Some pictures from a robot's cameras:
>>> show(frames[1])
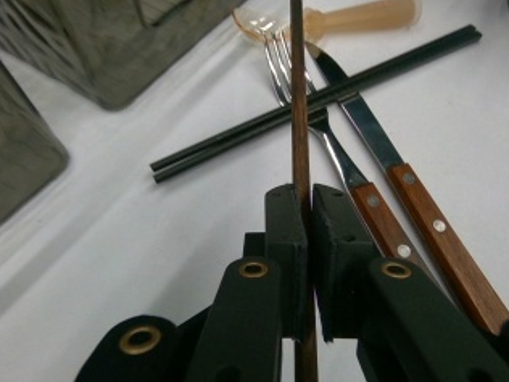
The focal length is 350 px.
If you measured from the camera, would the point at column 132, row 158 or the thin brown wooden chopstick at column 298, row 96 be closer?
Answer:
The thin brown wooden chopstick at column 298, row 96.
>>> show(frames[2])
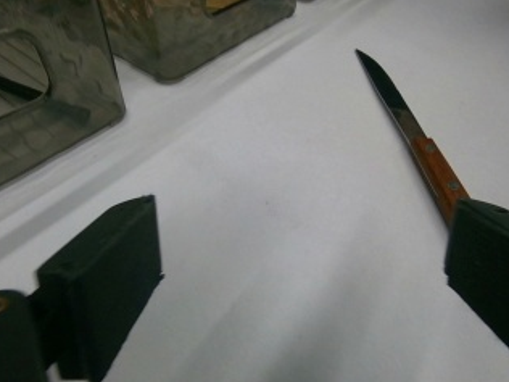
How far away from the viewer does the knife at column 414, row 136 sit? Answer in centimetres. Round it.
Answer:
19 cm.
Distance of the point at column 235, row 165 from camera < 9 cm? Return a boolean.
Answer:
False
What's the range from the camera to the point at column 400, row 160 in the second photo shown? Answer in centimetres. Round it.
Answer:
19 cm.
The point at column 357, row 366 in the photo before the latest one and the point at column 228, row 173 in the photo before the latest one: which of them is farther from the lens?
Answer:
The point at column 228, row 173 in the photo before the latest one.
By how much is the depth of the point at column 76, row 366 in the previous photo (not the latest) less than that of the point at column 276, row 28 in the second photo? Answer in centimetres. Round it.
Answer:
14 cm.
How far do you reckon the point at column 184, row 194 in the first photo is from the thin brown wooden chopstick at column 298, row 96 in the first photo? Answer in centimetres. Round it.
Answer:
9 cm.
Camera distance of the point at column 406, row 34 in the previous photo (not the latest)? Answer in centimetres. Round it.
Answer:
23 cm.
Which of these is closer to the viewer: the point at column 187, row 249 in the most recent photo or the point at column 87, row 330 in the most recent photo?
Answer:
The point at column 87, row 330 in the most recent photo.
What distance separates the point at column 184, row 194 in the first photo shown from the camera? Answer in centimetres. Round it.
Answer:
17 cm.
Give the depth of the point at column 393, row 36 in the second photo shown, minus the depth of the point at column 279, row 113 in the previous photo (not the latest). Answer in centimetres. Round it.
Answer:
10 cm.
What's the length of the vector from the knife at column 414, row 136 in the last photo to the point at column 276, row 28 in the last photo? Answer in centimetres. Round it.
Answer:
15 cm.
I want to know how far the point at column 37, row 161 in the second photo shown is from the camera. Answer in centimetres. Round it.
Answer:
17 cm.
